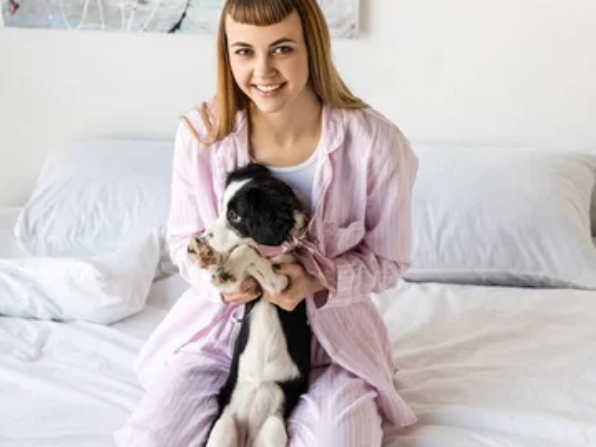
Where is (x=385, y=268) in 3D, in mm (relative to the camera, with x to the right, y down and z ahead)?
(139, 71, 1907)

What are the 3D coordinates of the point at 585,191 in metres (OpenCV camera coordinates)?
(0.62, -0.07, 2.60)

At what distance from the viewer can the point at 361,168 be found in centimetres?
187

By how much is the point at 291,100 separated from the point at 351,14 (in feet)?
3.05

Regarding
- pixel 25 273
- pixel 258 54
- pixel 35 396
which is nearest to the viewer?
pixel 258 54

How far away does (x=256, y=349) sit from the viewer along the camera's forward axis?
1.80 m

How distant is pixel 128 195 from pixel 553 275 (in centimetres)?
94

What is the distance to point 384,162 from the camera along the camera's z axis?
1871 mm

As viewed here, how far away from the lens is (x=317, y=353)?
6.31ft

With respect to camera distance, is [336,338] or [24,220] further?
[24,220]

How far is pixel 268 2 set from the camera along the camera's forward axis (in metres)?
1.73

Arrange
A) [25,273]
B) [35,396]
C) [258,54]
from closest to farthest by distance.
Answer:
1. [258,54]
2. [35,396]
3. [25,273]

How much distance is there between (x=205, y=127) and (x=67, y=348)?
0.60 m

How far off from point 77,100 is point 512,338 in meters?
1.27

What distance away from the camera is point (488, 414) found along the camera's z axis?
76.5 inches

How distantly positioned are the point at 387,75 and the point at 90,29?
712 mm

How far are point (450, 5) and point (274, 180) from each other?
111cm

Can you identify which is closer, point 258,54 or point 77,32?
point 258,54

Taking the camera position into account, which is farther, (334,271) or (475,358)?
(475,358)

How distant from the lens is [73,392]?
207cm

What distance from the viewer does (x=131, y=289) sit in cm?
240

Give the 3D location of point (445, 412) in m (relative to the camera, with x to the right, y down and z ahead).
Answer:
(0.24, 0.31, 1.96)

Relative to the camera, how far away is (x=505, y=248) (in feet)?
8.12
